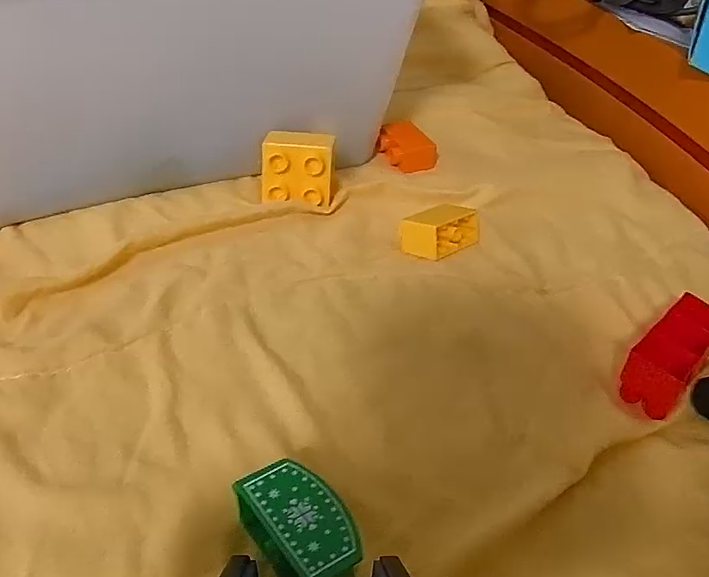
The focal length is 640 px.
What's farther from the viewpoint: the spot at (46, 284) or the spot at (609, 260)? -> the spot at (609, 260)
Say the depth of the spot at (443, 19). -> 0.479 meters
Depth to the spot at (126, 457), please. -> 0.178 meters
What's the distance from my viewpoint to the spot at (576, 287)? -> 0.282 meters
The spot at (289, 278) is how far from the spot at (443, 19)? -> 0.325 meters
how far away is the spot at (99, 202) from the camera in this shot -> 0.281 meters
How far back from the lens is the spot at (289, 278)? -> 0.254 meters
